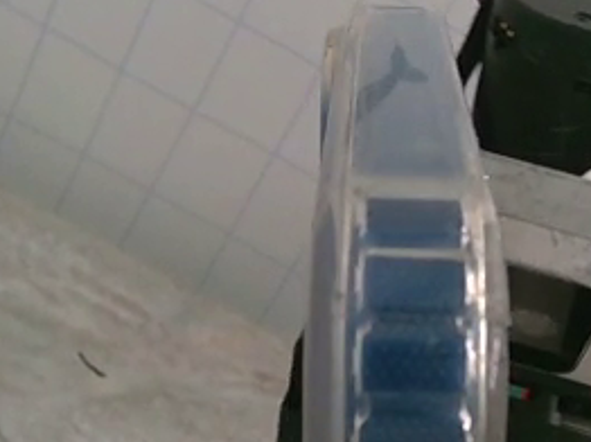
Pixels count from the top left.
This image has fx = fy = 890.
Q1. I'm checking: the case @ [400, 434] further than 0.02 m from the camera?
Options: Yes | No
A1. Yes

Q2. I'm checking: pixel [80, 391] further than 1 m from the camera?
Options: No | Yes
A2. No

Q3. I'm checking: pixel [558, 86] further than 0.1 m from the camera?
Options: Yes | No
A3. Yes

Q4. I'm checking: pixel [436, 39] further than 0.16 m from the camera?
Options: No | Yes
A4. No

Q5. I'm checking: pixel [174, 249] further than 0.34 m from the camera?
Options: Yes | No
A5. Yes

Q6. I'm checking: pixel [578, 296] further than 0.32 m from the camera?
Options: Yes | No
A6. No

